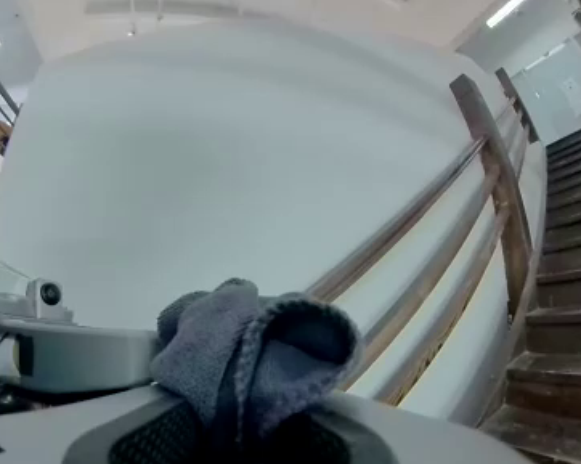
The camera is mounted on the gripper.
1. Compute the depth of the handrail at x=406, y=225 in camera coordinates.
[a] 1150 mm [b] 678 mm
[b] 678 mm
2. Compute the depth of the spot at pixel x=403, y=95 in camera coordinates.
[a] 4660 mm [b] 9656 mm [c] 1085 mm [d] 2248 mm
[c] 1085 mm
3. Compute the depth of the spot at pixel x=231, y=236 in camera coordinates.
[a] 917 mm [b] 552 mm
[b] 552 mm
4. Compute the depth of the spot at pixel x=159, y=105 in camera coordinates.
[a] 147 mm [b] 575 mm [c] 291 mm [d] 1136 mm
[b] 575 mm
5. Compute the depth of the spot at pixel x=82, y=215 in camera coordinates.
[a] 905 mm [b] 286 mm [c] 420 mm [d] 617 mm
[c] 420 mm
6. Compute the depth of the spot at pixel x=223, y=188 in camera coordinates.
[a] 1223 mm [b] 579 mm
[b] 579 mm
